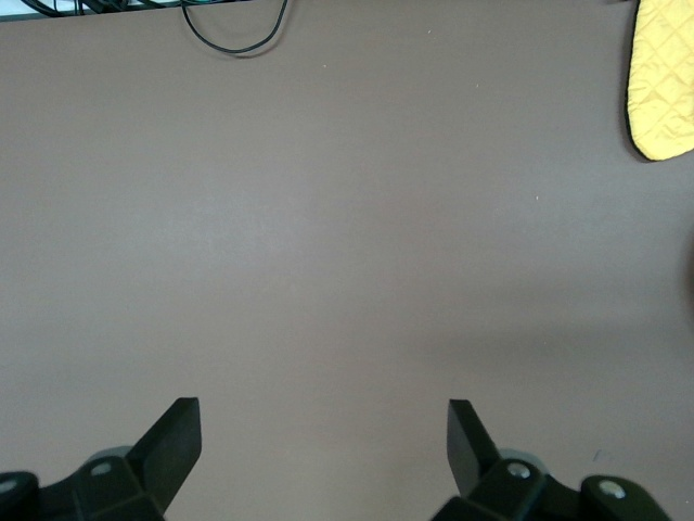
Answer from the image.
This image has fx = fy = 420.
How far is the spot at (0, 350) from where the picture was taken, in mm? 643 mm.
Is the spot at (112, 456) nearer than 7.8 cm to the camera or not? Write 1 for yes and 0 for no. 0
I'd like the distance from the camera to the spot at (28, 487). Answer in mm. 98 mm.
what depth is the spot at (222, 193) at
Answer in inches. 24.3 in.
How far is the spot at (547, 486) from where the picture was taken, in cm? 10.0 cm.
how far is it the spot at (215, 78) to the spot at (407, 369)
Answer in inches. 20.0 in.
